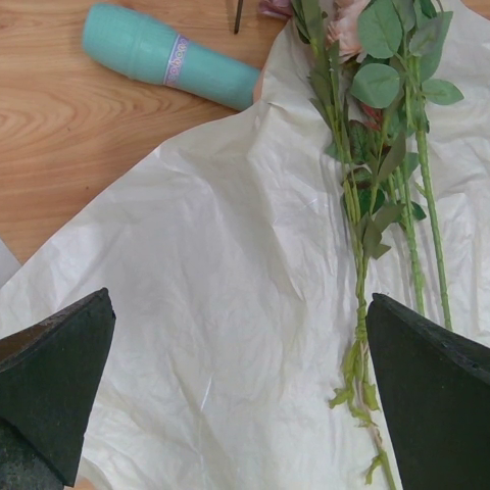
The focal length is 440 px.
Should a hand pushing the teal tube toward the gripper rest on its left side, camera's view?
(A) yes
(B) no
(A)

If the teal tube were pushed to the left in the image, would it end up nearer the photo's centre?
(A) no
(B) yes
(A)

